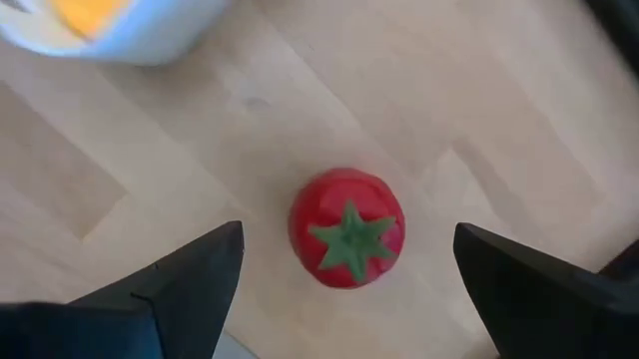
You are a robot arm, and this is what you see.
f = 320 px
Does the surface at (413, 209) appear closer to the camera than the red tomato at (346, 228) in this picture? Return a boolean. false
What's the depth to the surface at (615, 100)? 222 millimetres
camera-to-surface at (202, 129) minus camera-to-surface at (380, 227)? 43 millimetres
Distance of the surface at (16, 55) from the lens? 193 millimetres
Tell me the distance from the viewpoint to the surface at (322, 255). 168 millimetres
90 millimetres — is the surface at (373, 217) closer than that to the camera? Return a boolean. false
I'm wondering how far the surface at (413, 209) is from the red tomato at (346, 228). 82 millimetres
